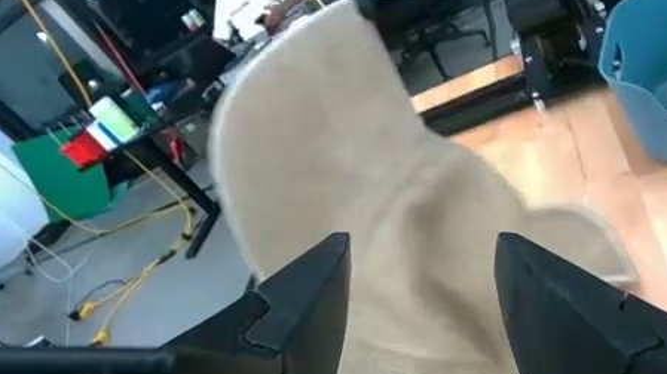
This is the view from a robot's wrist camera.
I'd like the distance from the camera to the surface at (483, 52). Looks like 260 cm.
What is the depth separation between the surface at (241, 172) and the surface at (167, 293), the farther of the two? Depth difference is 258 cm.
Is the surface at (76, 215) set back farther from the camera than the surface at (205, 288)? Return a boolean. true
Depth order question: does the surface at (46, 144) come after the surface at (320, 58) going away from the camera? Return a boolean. true
